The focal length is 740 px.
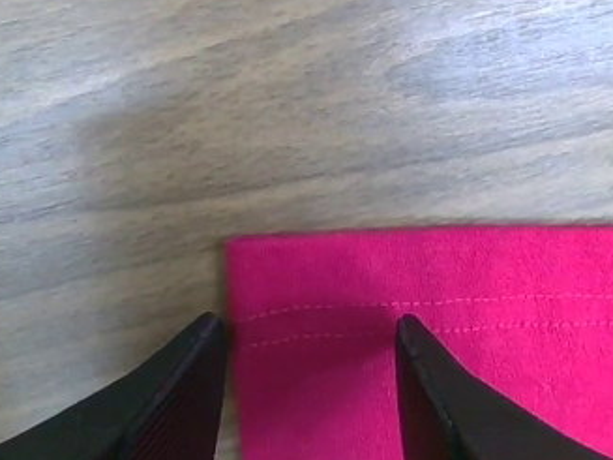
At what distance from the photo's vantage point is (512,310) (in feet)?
0.530

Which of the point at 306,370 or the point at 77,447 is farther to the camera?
the point at 306,370

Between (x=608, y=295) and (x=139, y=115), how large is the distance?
110 mm

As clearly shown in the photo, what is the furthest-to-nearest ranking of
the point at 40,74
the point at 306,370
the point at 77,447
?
the point at 306,370 → the point at 40,74 → the point at 77,447

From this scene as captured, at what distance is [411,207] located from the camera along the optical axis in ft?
0.506

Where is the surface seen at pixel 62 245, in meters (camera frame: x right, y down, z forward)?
(-0.048, 0.003, 0.146)

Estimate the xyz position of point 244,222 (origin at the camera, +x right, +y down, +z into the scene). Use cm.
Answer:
(-1.2, -0.2, 15.0)

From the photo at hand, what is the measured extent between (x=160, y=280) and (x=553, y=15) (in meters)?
0.097

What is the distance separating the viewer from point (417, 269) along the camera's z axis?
15.7 centimetres

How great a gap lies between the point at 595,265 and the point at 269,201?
2.95 inches

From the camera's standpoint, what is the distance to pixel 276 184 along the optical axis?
14.9 cm

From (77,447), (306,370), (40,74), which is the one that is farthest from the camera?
(306,370)

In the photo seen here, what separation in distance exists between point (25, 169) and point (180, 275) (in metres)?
0.036

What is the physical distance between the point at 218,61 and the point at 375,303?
5.9 centimetres

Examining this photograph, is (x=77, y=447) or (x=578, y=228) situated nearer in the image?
(x=77, y=447)

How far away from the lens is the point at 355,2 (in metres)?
0.143

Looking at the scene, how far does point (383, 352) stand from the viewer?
0.160 metres

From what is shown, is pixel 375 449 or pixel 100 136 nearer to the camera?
pixel 100 136

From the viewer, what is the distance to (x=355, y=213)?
153mm

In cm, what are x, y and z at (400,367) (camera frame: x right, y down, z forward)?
(1.7, 2.4, 12.9)

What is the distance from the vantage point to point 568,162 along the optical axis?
0.157 metres

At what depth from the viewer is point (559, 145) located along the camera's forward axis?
0.155 meters
